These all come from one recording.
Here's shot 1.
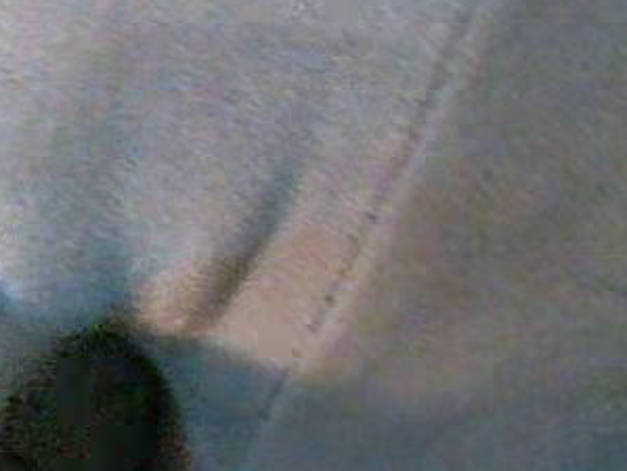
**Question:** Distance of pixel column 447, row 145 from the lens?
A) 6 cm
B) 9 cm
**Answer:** B

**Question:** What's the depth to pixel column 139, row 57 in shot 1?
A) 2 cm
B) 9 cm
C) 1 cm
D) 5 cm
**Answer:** B

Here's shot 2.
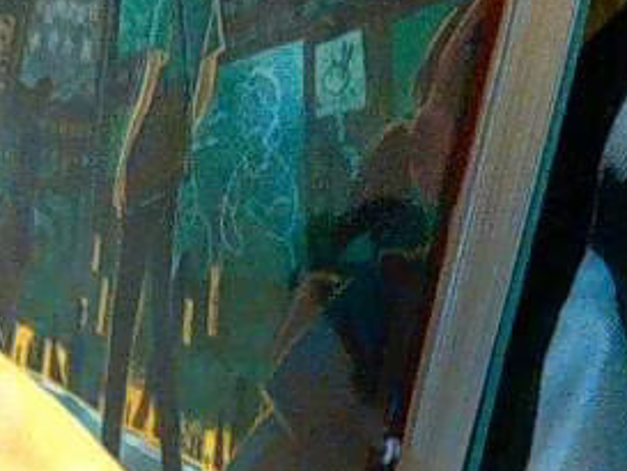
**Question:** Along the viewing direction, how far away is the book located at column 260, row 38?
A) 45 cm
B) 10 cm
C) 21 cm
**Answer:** B

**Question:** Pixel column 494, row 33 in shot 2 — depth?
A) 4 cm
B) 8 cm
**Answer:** B

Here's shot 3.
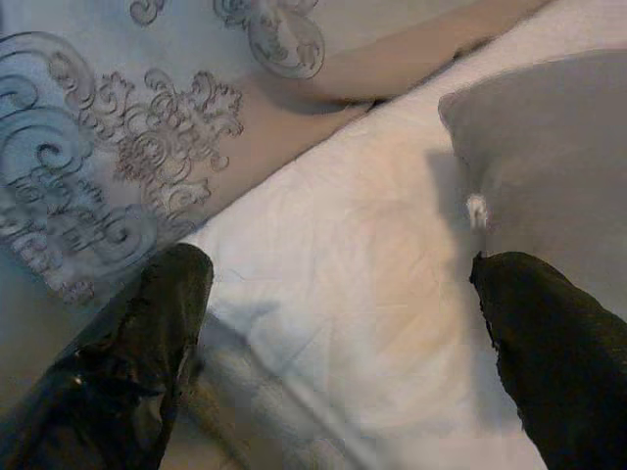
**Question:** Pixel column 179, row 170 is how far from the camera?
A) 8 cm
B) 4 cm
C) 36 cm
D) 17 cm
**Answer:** C

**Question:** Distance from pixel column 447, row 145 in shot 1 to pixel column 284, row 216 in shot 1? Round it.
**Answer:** 2 cm

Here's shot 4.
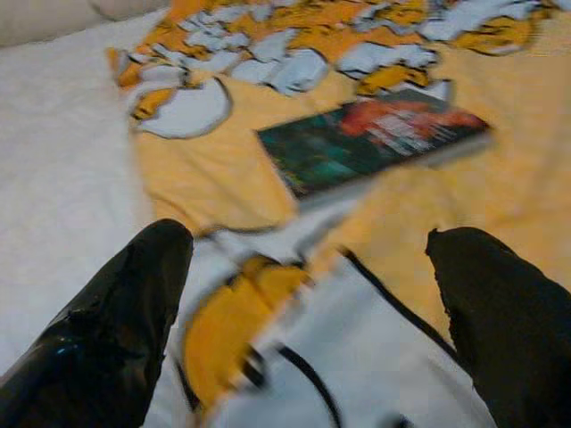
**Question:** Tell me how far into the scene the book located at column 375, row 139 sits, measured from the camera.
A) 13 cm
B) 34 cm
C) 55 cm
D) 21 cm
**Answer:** B

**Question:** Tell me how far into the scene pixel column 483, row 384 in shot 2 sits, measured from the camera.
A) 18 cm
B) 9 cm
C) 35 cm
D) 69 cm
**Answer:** B

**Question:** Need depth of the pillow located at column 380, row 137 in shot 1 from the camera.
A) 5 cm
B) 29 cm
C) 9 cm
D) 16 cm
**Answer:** C

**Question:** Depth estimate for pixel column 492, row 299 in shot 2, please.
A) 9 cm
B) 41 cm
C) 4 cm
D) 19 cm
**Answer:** A

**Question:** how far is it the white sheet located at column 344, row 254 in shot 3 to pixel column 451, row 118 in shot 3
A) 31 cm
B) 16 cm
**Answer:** B

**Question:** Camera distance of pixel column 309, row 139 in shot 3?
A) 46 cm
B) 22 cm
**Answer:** A

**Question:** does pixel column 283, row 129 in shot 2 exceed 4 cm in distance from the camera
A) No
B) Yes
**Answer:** B

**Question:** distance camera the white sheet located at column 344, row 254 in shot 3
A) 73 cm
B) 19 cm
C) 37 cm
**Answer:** C

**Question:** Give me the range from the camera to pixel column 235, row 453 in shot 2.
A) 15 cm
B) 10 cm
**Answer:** B

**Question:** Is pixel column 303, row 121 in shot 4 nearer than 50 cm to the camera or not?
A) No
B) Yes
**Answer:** B

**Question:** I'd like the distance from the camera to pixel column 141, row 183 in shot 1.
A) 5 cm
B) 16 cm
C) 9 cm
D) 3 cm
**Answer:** C

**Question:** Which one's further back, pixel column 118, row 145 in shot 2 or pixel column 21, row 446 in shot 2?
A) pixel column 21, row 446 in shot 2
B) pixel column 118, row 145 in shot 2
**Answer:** A

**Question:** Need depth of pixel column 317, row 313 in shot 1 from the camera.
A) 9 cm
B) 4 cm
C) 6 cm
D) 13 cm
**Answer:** A

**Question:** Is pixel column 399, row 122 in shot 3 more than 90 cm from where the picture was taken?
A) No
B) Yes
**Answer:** A

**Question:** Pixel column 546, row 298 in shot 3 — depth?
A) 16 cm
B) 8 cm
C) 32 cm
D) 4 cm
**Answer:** B

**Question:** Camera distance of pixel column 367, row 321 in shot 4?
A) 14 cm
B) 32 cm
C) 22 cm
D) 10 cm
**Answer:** C

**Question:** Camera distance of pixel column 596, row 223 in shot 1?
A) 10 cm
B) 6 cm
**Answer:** A

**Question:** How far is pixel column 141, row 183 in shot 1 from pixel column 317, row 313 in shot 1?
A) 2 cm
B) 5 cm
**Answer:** A

